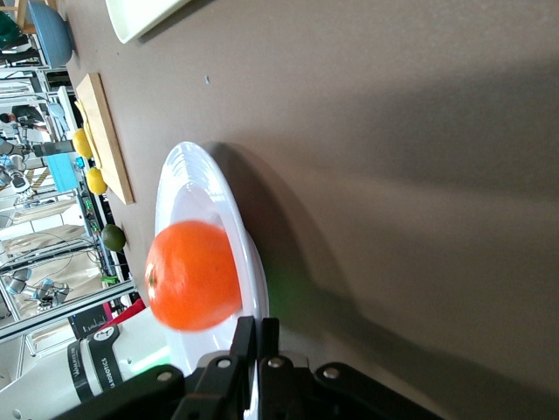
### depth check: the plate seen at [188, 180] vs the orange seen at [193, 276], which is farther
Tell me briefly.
The plate is deeper.

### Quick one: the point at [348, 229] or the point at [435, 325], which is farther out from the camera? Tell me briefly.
The point at [348, 229] is further.

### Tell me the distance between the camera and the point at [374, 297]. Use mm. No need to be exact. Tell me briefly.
Approximately 148 millimeters.

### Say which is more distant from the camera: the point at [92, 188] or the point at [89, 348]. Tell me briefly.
The point at [92, 188], by depth.

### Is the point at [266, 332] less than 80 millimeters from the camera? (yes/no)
no

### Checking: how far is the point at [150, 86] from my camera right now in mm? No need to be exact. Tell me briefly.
Looks like 341 millimeters.

